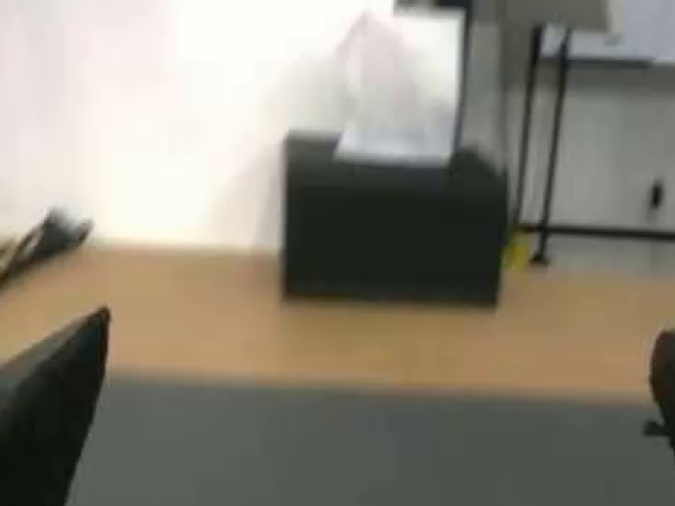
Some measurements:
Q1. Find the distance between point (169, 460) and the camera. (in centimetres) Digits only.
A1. 41.8

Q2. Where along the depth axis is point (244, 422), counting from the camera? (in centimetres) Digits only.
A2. 46.1

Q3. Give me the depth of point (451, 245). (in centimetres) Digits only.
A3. 64.4

